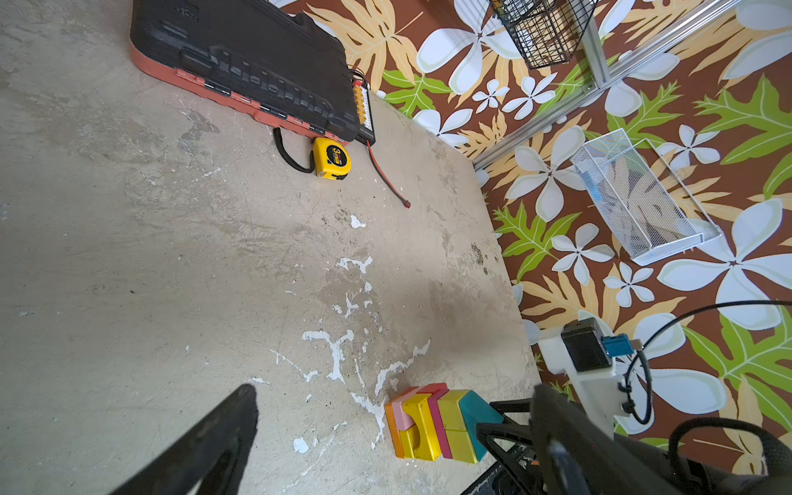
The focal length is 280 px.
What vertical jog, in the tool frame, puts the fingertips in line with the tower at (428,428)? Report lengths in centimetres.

Down 22.8 centimetres

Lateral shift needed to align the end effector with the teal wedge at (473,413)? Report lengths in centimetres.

Right 8.7 centimetres

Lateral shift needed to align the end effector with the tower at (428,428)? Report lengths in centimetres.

Right 4.1 centimetres

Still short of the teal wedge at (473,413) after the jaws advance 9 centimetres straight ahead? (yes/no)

Yes

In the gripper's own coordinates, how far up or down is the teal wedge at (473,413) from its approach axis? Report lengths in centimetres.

Down 19.7 centimetres

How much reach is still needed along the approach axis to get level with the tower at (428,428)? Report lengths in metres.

0.132 metres

